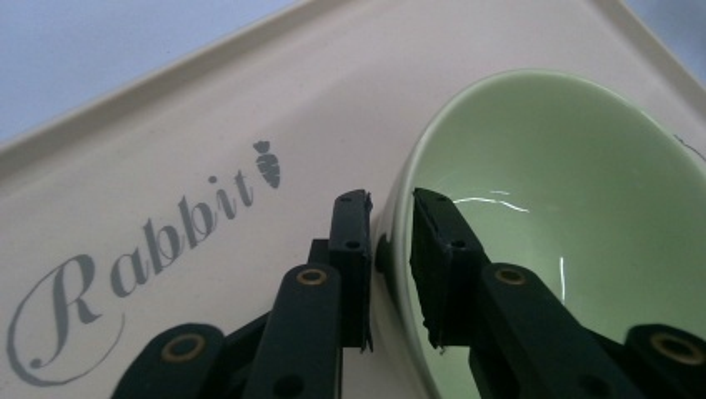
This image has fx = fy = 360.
The camera is separated from the spot at pixel 453,330 by 7.7 cm.
The distance of the spot at pixel 675,193 from the spot at pixel 87,231 is about 19.4 cm.
The scene depth at the spot at pixel 352,379 is 12.9 cm.
A string stretched from the spot at pixel 453,330 to the spot at pixel 352,379 would measure 6.7 cm.
